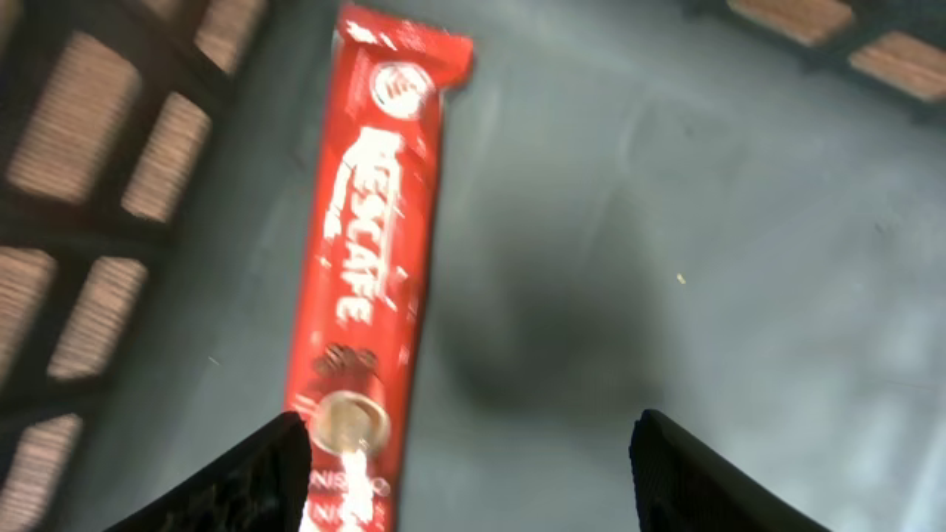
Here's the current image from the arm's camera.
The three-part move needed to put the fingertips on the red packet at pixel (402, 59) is 0.7 in left, 2.6 in up and 2.4 in forward.
